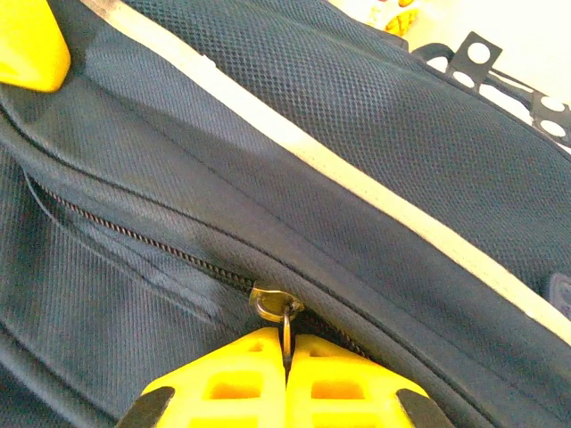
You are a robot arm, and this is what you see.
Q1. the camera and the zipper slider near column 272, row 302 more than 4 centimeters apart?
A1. Yes.

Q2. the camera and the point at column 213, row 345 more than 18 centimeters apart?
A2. No.

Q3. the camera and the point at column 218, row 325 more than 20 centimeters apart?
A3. No.

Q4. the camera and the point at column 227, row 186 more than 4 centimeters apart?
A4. Yes.

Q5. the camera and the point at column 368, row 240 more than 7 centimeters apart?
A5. Yes.

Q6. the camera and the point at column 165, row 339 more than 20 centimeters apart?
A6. No.

